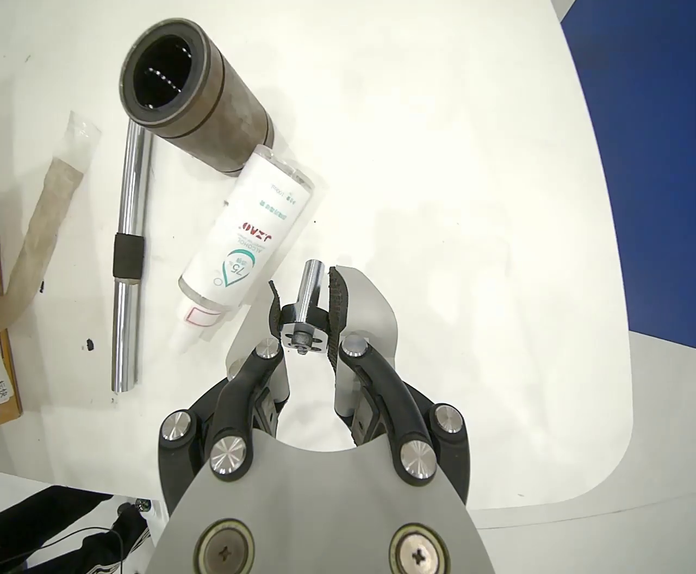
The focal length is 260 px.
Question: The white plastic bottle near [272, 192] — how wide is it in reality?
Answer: roughly 34 millimetres

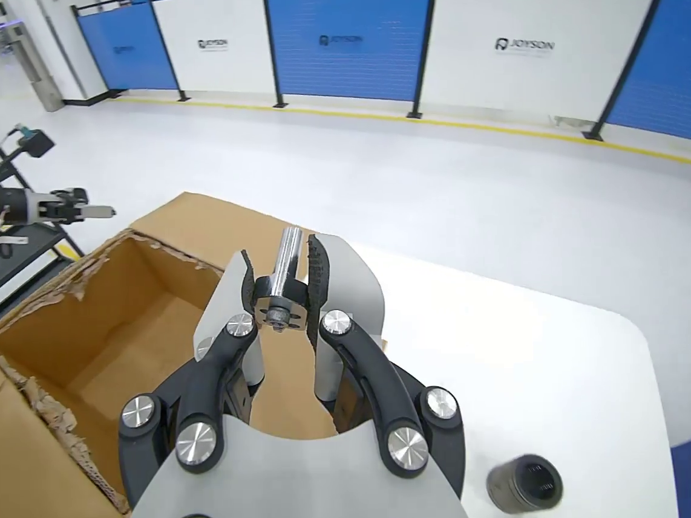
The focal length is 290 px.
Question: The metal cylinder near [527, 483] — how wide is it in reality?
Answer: roughly 51 millimetres

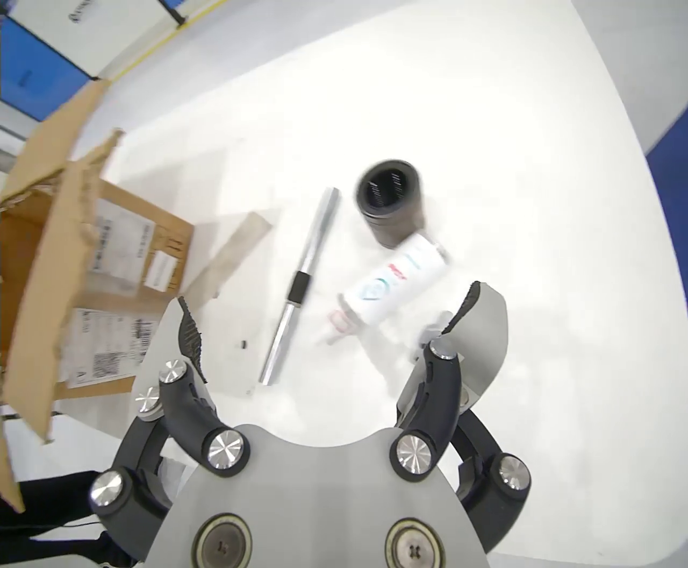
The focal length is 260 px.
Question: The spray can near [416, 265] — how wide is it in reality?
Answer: roughly 37 millimetres

